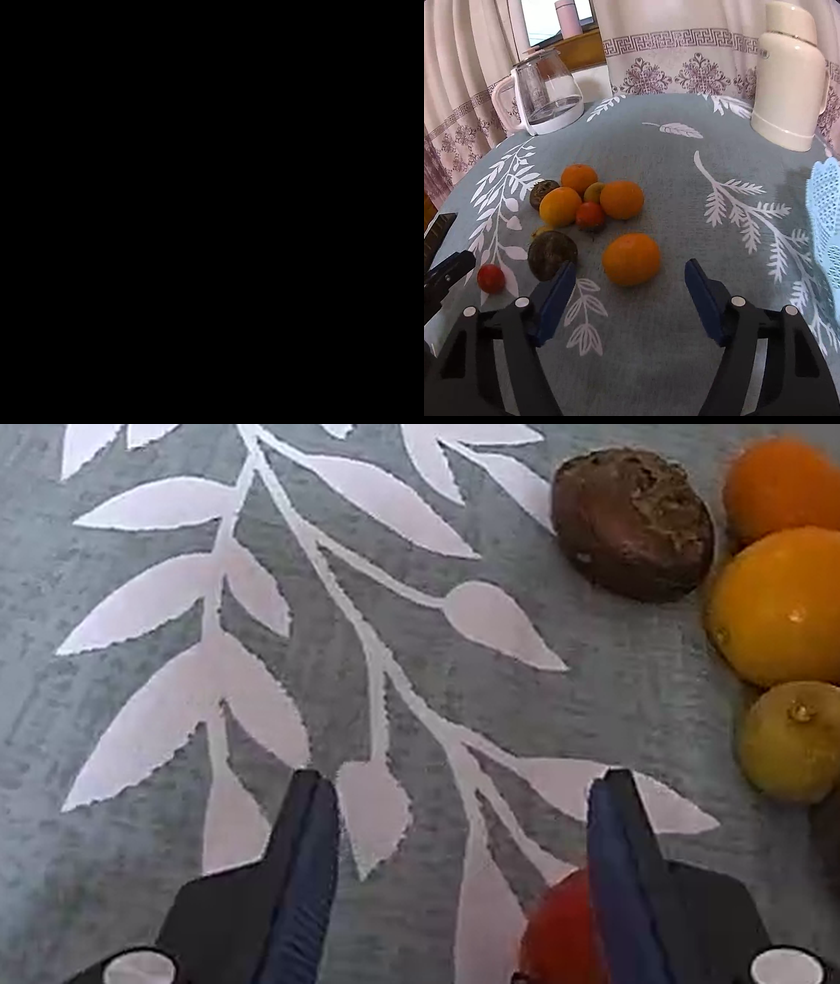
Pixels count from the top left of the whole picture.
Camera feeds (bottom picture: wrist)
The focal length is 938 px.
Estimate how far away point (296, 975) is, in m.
0.09
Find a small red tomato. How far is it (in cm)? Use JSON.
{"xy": [565, 958], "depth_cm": 12.8}
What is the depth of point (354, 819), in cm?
15.5
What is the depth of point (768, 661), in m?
0.20
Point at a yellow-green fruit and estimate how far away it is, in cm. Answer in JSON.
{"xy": [803, 737], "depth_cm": 17.5}
